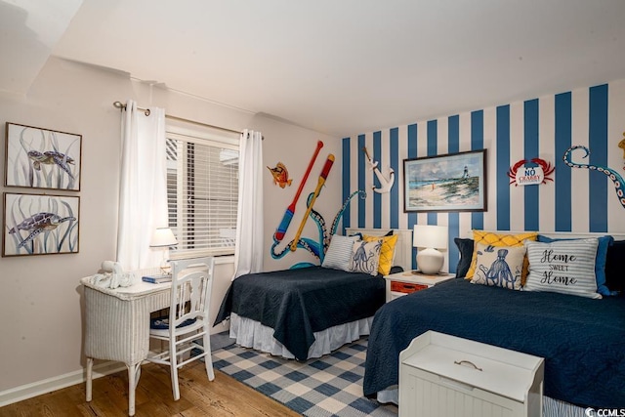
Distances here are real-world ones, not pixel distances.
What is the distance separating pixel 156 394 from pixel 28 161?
186 centimetres

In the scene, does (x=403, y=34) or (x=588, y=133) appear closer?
(x=403, y=34)

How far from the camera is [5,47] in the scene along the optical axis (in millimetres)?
1914

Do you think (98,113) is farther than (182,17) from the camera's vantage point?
Yes

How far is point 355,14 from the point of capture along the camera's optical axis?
2100 mm

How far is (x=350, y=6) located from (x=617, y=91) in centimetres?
267

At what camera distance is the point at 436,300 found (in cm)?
246

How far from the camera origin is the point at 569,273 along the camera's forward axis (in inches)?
104

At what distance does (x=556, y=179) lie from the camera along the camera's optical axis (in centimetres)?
344

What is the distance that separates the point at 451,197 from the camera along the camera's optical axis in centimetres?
410

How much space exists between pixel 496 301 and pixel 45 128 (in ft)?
11.2

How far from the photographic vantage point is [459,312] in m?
2.20

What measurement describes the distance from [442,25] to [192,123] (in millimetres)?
2392

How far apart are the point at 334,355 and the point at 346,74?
245 cm

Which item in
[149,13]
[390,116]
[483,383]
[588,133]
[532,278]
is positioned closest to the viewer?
[483,383]

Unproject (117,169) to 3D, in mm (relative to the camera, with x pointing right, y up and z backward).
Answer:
(-1612, 323, -2990)

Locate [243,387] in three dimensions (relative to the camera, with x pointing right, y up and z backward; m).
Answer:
(-0.51, -1.31, -2.65)

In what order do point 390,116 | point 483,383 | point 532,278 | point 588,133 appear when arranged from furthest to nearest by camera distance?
point 390,116 → point 588,133 → point 532,278 → point 483,383

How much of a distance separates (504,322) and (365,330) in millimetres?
1847

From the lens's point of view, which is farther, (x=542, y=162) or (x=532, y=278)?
(x=542, y=162)

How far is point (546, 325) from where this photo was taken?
76.7 inches

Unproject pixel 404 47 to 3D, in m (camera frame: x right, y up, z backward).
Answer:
(0.64, 1.12, -2.51)

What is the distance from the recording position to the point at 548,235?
3.43 metres
